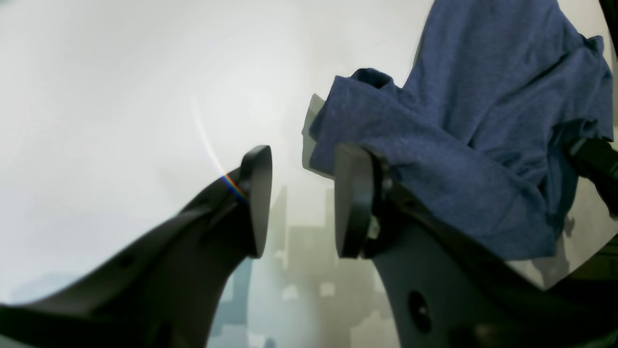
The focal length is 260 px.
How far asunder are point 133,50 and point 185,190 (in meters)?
0.096

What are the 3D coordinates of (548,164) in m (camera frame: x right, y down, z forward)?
(0.249, -0.014, 0.276)

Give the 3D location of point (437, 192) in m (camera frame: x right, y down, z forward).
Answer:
(0.104, 0.013, 0.222)

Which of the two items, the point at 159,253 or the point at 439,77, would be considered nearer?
the point at 159,253

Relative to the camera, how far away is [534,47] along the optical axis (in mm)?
303

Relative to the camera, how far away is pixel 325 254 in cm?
21.6

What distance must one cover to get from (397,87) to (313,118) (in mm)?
84

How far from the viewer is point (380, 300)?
0.235 metres

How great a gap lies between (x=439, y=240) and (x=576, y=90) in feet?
1.282

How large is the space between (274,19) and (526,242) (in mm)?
317

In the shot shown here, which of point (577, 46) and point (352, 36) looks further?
point (577, 46)

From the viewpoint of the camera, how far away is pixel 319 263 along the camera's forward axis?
0.701 feet

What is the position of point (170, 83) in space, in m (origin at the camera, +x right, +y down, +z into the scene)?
(-0.097, -0.063, 0.176)

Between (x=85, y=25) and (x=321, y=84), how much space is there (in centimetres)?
16.0

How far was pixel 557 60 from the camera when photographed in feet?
1.035

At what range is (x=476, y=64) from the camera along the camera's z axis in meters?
0.268

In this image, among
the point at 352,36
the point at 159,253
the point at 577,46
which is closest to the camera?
the point at 159,253

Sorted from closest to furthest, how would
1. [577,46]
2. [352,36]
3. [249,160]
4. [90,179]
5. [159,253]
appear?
[159,253], [249,160], [90,179], [352,36], [577,46]

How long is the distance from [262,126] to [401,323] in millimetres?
159

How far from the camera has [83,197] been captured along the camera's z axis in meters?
0.156

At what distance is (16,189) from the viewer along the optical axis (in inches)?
5.66

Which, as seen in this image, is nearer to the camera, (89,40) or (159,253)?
(159,253)

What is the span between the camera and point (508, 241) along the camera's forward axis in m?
0.256
